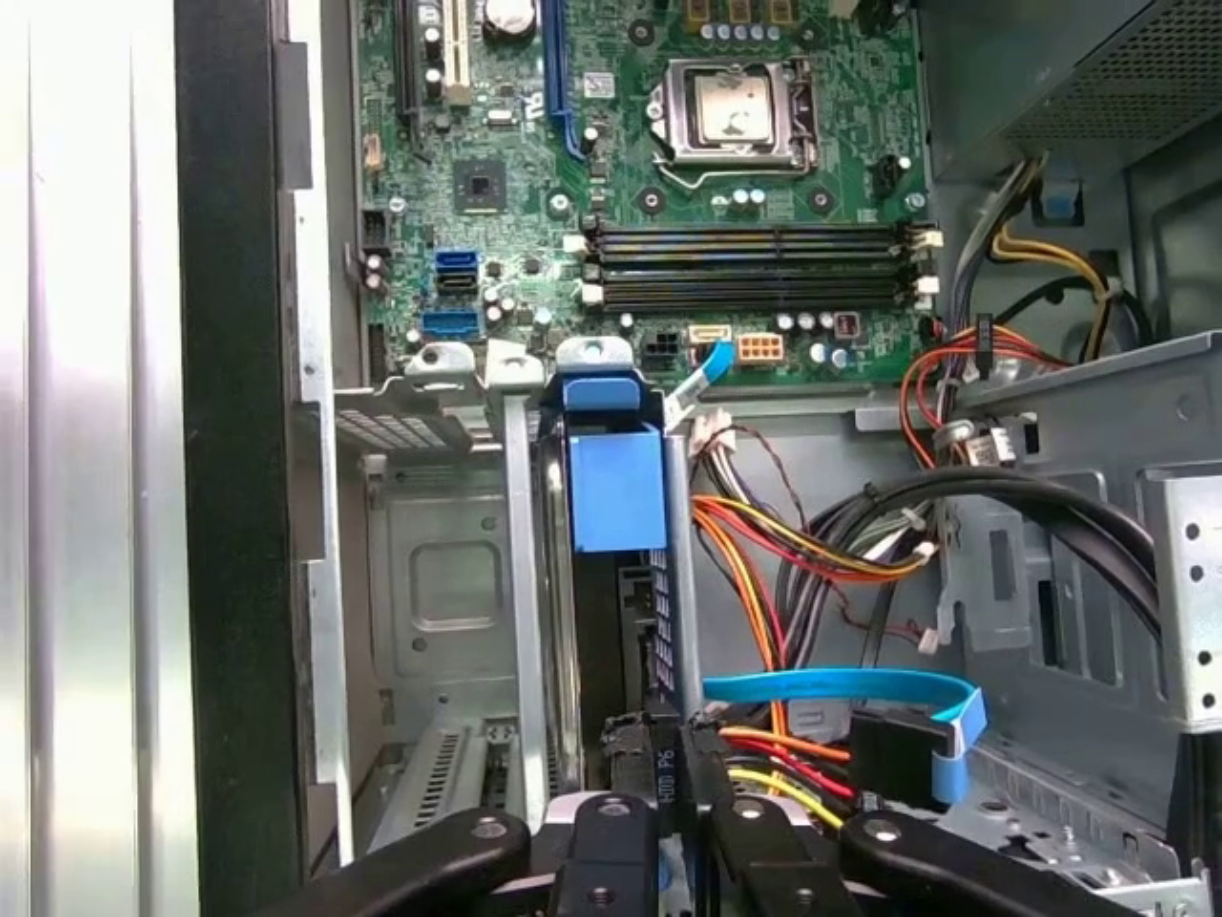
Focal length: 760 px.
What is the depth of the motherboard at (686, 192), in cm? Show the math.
Physical size ~ 24.8 cm
Edges: (361, 192), (925, 192)
Size in pixels = 925 - 361 = 564 px
Depth = focal length * physical size / size in pixels = 760 * 24.8 / 564 = 33.4 cm
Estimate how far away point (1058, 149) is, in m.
0.326
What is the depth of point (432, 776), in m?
0.249
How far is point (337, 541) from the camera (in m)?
0.156
